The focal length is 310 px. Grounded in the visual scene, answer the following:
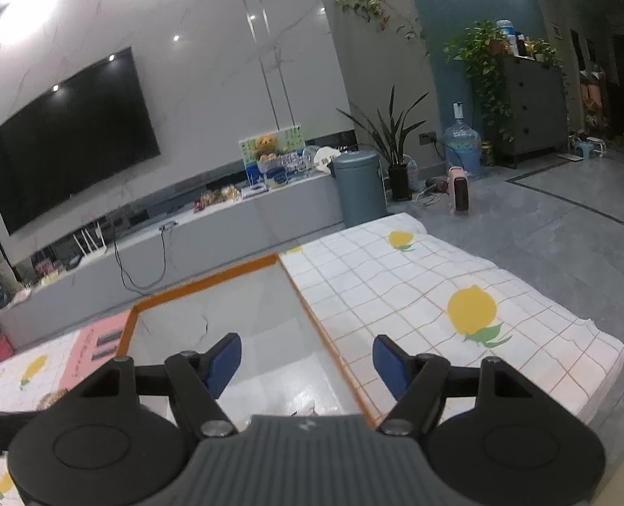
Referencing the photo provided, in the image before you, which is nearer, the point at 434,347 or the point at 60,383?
the point at 434,347

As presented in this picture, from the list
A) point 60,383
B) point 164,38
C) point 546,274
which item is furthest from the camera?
point 164,38

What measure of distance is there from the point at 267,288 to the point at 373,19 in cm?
203.9

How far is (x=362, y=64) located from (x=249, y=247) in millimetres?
1351

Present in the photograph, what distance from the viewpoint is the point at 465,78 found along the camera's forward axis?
74.21 inches

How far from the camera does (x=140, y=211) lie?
1.617 meters

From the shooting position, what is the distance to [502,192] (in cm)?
167.6

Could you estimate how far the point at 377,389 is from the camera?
0.303 m

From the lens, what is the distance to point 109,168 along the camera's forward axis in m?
1.367

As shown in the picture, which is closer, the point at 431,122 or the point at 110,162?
the point at 110,162

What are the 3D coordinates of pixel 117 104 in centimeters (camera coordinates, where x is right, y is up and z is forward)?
(-102.3, 80.5, 125.2)

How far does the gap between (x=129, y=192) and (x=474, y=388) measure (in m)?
1.864

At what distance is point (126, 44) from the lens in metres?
1.191

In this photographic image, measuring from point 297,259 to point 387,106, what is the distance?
5.430 feet

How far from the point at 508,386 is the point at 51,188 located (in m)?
1.997

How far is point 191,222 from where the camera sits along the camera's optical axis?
148.1cm

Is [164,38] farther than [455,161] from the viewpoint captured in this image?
No

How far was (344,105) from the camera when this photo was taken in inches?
69.57

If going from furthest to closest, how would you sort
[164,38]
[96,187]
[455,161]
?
[455,161]
[96,187]
[164,38]

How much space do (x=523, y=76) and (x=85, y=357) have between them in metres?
3.014

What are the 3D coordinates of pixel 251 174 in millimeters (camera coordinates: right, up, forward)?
(-344, 457, 1716)

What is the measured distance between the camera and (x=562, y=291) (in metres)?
0.839

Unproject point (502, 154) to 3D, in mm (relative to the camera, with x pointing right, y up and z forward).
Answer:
(1545, 820, 2073)
